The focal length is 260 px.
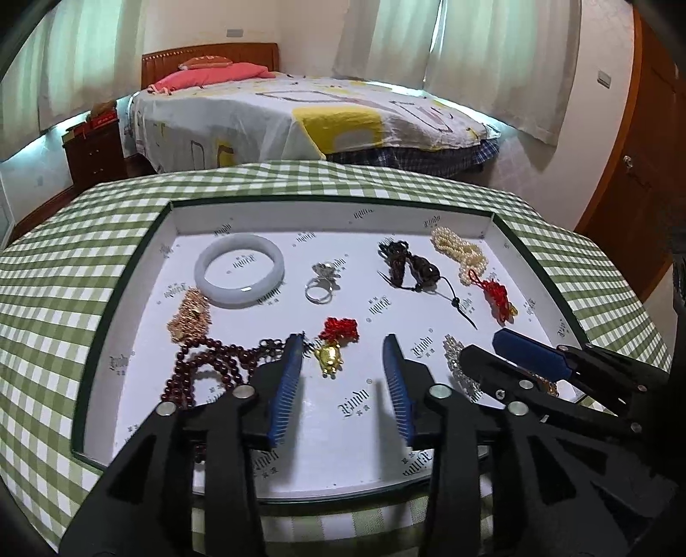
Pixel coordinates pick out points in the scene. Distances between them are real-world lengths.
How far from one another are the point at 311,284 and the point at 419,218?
129 millimetres

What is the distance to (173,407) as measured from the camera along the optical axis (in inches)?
2.50

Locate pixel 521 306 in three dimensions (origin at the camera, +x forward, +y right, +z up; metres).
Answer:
(0.202, 0.163, -0.028)

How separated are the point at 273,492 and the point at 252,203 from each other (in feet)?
0.69

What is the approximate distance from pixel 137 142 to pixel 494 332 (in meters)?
1.96

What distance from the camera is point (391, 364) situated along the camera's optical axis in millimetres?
101

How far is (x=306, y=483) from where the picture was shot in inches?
3.82

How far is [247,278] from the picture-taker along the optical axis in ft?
0.61

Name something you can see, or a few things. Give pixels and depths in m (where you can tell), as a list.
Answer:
- dark red bead strand (202, 356)
- white tray (343, 206): 0.228 m

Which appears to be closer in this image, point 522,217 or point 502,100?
point 522,217

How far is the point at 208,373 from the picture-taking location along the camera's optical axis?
5.07 inches

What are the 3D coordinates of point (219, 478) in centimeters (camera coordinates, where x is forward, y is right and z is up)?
(4.3, -2.9, -4.7)

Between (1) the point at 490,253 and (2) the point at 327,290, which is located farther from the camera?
(1) the point at 490,253

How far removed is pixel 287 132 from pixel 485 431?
438 mm

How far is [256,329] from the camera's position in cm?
15.7

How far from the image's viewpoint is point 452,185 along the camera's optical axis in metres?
0.44

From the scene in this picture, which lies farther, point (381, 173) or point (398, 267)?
point (381, 173)

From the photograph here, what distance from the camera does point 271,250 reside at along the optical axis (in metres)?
0.20
